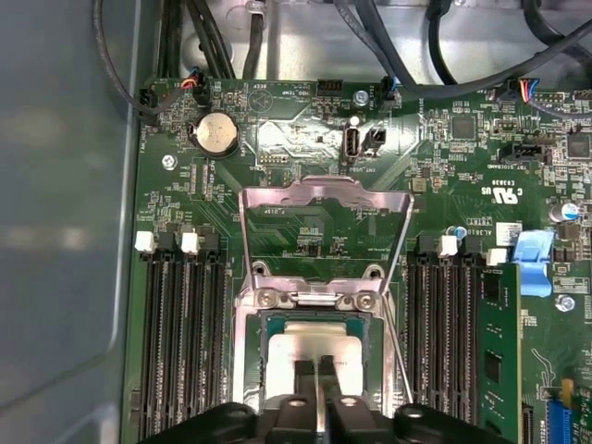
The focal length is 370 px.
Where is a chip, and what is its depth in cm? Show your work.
Pixel: (463, 124)
Endpoints: (451, 127), (474, 127)
Apparent size = 474 - 451 = 23 px
Actual size ≈ 1.2 cm
Depth = focal length * actual size / apparent size = 370 * 1.2 / 23 = 19.3 cm
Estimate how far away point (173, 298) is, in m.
0.174
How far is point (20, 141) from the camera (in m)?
0.105
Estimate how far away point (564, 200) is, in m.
0.180
